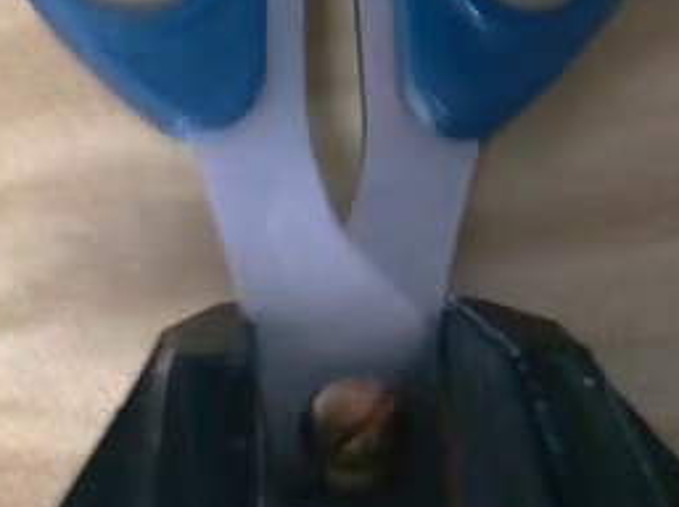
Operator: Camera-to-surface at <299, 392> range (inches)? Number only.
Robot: 4.0
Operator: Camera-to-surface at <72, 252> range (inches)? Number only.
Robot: 4.5
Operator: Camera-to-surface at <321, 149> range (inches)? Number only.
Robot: 4.3
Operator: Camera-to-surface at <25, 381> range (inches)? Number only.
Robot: 4.5
